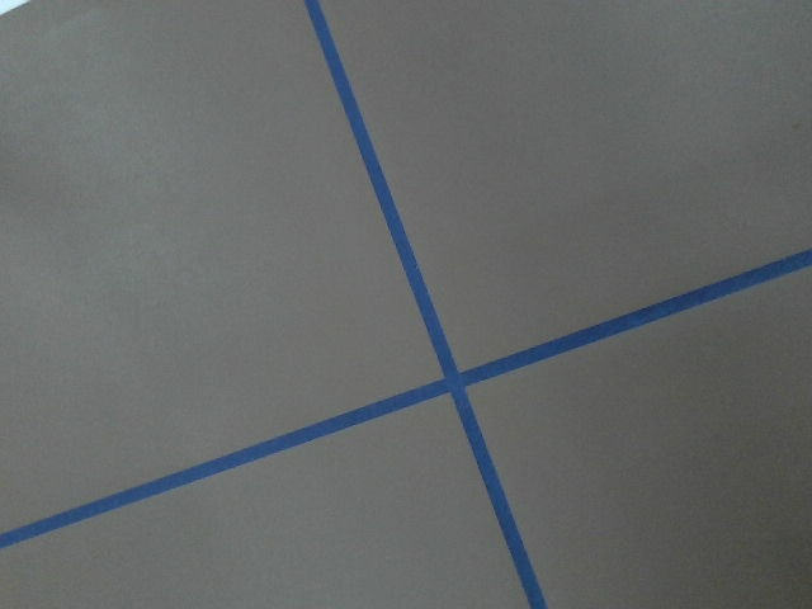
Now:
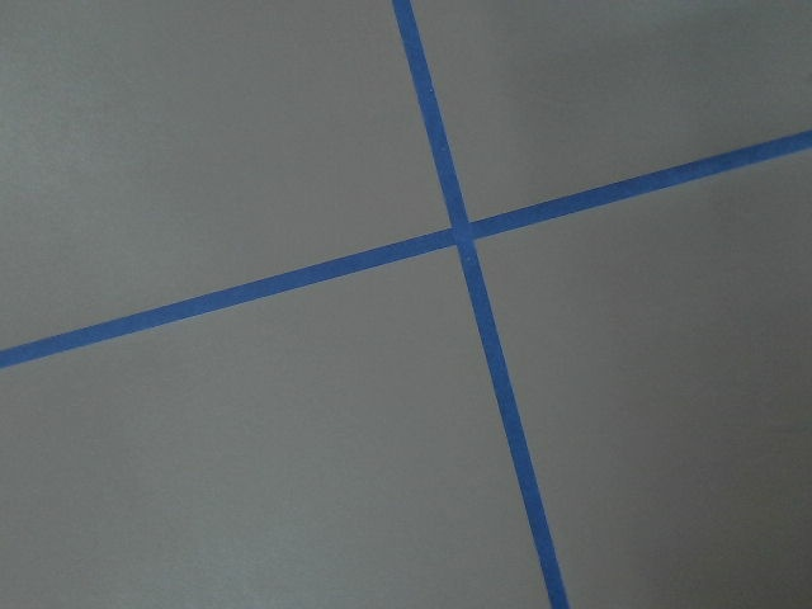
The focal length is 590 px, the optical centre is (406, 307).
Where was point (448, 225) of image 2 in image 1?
[441, 376]
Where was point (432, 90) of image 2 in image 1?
[417, 265]
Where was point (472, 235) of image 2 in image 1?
[463, 383]
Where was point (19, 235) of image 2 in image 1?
[94, 408]
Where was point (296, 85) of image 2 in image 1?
[306, 270]
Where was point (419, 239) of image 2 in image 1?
[416, 390]
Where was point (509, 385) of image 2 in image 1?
[506, 516]
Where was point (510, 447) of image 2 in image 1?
[513, 574]
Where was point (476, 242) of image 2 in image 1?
[467, 389]
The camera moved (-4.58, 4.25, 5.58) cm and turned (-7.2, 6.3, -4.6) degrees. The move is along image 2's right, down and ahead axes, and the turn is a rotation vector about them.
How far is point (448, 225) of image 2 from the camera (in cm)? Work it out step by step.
Match in image 1: (441, 376)
Lens distortion: small
Without the rotation = (441, 376) rotated by (7.2, -6.3, 4.6) degrees = (373, 302)
Disparity in y = 302 - 225 = 77 px
Pixels from centre = 302 - 307 = -5 px
Depth = (focal length * move down - pixels from centre * move ahead) / disparity = (590 * 4.25 - (-5) * 5.58) / 77 = (2507.5 - (-27.9)) / 77 = 2535.4 / 77 = 32.9 cm
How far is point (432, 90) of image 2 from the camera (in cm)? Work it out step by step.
Match in image 1: (417, 265)
Lens distortion: small
Without the rotation = (417, 265) rotated by (7.2, -6.3, 4.6) degrees = (358, 188)
Disparity in y = 188 - 90 = 98 px
Pixels from centre = 188 - 307 = -119 px
Depth = (focal length * move down - pixels from centre * move ahead) / disparity = (590 * 4.25 - (-119) * 5.58) / 98 = (2507.5 - (-664.02)) / 98 = 3171.52 / 98 = 32.4 cm
